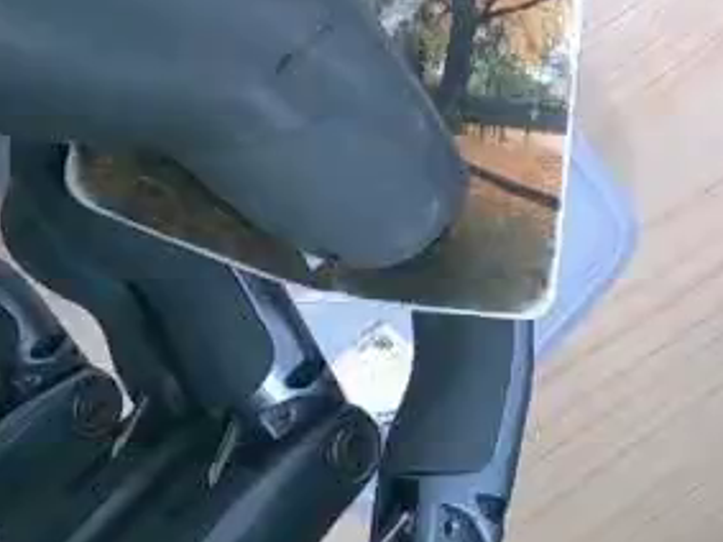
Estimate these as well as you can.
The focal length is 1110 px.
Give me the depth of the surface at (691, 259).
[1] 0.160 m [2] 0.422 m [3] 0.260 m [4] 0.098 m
[3] 0.260 m
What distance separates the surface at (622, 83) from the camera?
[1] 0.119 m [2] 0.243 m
[2] 0.243 m
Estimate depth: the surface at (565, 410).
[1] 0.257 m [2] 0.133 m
[1] 0.257 m
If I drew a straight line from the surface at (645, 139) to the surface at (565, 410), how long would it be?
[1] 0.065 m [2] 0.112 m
[1] 0.065 m
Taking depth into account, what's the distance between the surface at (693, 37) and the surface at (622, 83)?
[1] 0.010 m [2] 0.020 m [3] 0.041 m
[2] 0.020 m
